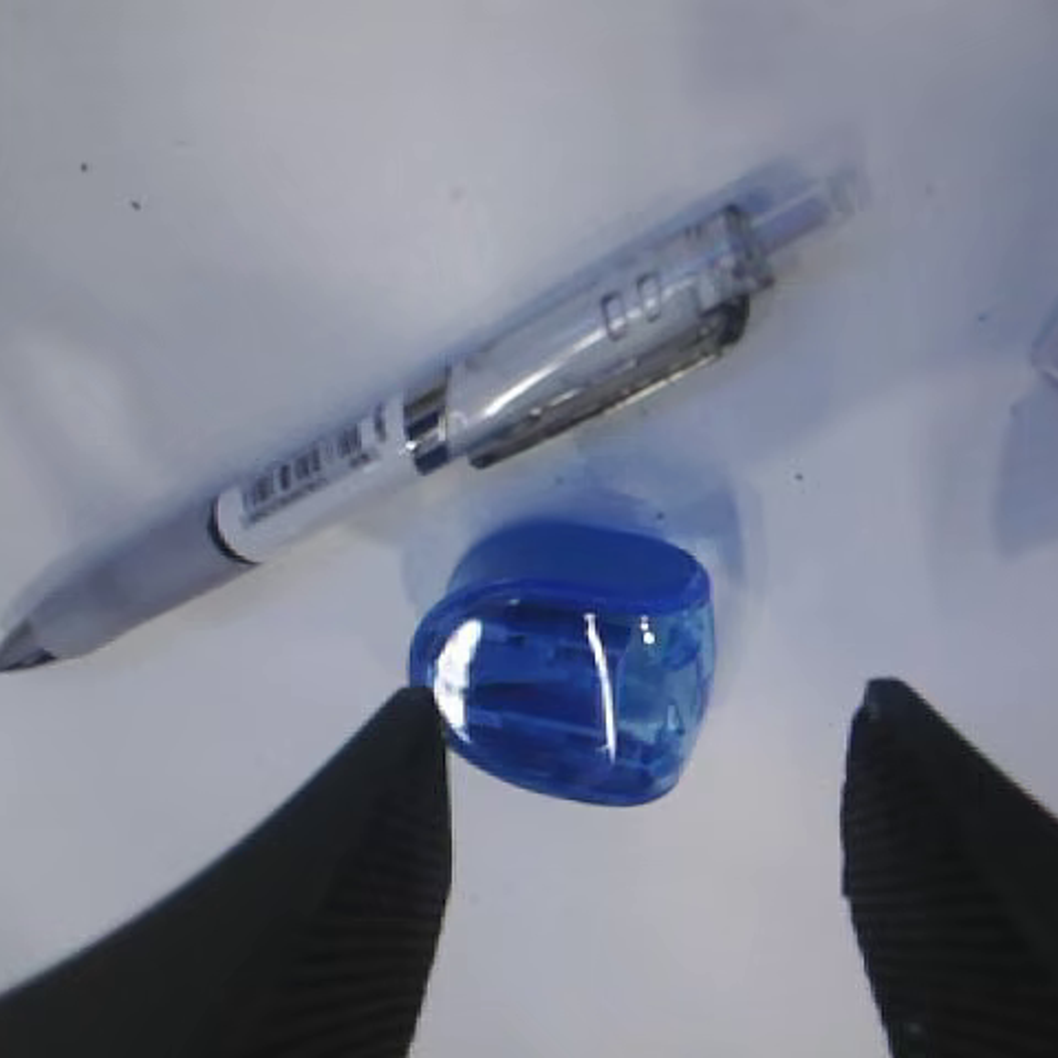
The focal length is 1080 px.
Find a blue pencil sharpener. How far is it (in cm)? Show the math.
Pixel: (563, 655)
Opposite edges: (419, 630), (709, 688)
Size in the image = √((709 - 419)² + (688 - 630)²) = 296 px
Real size ≈ 4.0 cm
Depth = focal length × real size / size in the image = 1080 × 4.0 / 296 = 14.6 cm
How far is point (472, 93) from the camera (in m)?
0.13
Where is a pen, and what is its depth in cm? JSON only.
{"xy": [666, 307], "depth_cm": 12.7}
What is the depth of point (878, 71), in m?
0.12
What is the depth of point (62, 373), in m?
0.16
